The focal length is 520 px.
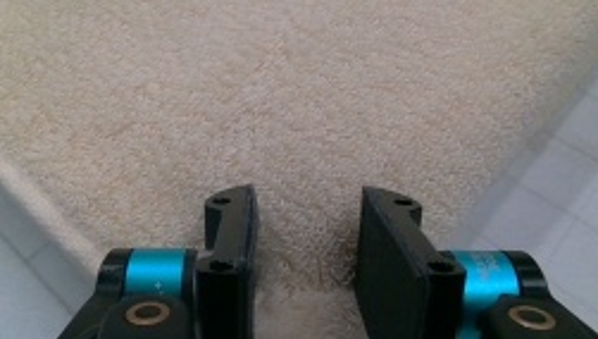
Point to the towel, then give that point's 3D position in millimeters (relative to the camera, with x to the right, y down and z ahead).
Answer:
(227, 65), at (-19, -26, 133)

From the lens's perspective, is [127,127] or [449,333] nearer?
[449,333]

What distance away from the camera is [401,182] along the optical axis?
4.38 inches

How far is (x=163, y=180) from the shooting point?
0.356 feet

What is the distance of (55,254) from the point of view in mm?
121

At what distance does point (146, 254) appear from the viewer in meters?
0.08

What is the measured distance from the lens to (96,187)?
0.10 m

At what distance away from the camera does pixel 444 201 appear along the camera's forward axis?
4.31 inches

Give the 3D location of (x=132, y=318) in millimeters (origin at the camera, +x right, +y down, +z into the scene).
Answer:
(-22, 20, 66)

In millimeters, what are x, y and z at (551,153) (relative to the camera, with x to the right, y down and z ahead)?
(67, -4, 144)

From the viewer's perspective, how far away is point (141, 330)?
0.210 ft

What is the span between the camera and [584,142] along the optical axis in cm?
14.7

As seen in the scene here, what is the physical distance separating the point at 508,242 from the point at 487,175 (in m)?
0.02

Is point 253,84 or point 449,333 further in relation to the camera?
point 253,84

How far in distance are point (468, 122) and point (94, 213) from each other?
0.09 m

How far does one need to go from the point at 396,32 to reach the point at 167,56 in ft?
0.20

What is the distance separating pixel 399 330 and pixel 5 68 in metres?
0.11

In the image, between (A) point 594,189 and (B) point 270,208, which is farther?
(A) point 594,189
